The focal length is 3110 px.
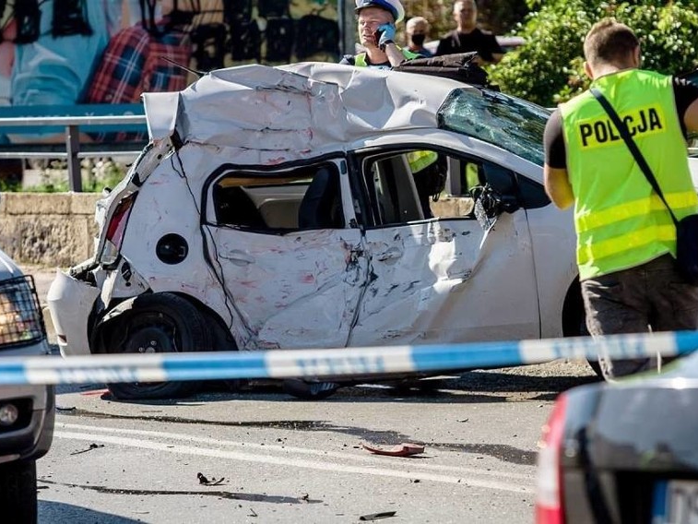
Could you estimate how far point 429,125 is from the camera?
55.9ft

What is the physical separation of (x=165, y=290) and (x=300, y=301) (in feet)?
2.80

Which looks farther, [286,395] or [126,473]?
[286,395]

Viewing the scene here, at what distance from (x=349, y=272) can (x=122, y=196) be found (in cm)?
154

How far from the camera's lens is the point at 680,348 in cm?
763

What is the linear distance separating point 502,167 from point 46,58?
19.7 metres

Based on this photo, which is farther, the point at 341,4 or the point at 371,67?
the point at 341,4

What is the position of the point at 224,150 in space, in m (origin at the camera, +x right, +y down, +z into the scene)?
(-0.70, -0.63, 17.53)

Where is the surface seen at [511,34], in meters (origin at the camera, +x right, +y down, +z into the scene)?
(1.75, -2.45, 33.50)

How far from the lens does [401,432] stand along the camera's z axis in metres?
15.2

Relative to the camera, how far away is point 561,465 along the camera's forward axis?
6.32 m

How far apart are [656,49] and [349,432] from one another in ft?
39.0

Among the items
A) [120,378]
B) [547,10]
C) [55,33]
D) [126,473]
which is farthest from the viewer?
[55,33]

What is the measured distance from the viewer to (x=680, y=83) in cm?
1062

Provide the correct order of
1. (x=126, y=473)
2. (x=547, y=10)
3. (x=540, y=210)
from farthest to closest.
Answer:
(x=547, y=10)
(x=540, y=210)
(x=126, y=473)

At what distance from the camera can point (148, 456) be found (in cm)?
1438

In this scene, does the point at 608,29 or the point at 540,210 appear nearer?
the point at 608,29

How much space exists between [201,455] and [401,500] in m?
2.28

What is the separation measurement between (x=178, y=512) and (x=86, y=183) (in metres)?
17.8

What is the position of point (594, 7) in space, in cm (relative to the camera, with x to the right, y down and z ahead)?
(215, -223, 2730)

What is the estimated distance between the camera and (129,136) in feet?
103

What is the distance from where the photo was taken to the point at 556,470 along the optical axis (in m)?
6.36

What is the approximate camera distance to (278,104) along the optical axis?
17547 mm
